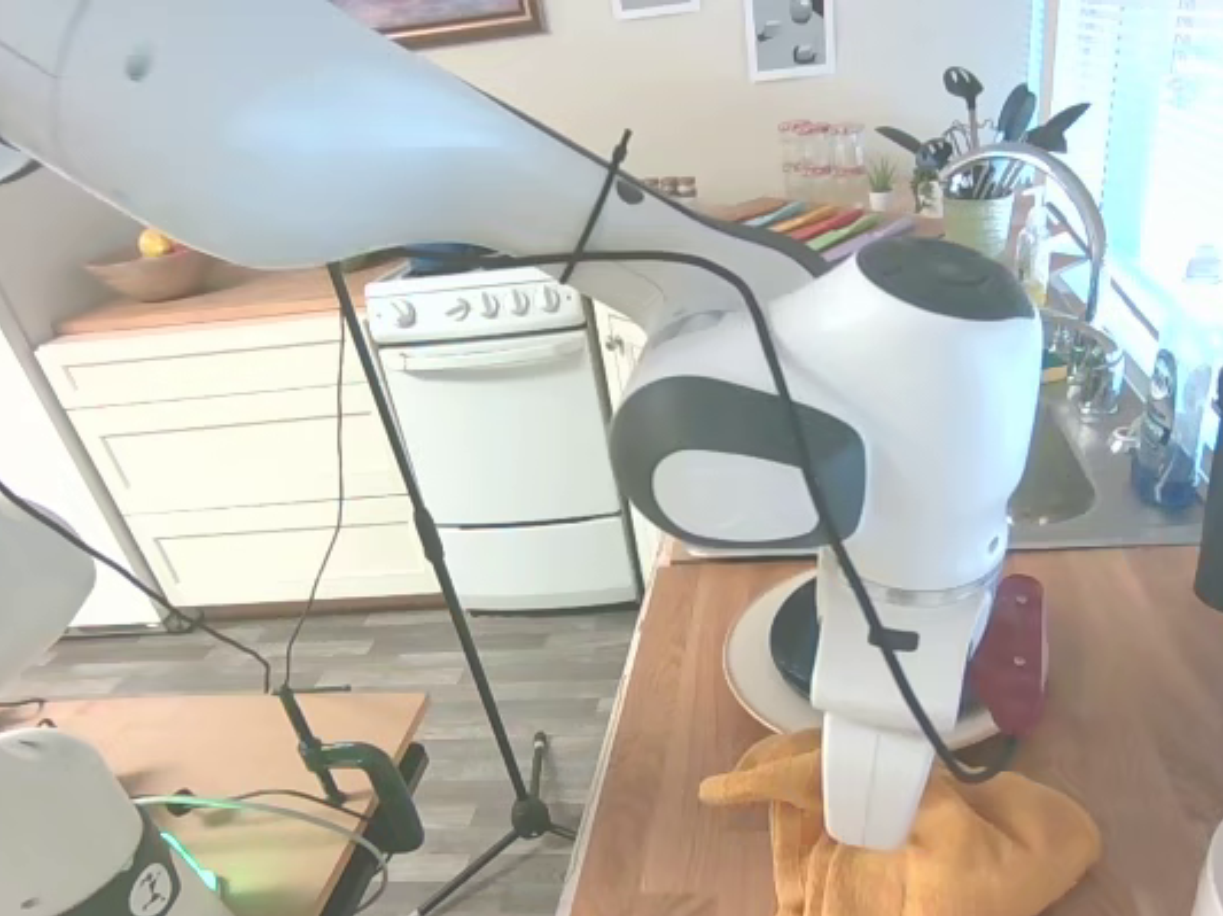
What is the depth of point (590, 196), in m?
0.417
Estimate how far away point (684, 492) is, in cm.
36.9
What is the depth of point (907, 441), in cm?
34.9
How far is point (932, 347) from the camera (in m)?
0.327
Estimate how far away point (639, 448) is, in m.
0.369
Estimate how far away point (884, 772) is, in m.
0.400
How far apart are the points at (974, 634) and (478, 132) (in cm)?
30.7
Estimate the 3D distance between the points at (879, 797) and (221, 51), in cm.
38.5
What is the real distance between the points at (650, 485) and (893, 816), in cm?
19.0
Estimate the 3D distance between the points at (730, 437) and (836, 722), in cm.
14.4
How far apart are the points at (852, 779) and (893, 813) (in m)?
0.026
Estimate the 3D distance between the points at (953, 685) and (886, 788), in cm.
5.8
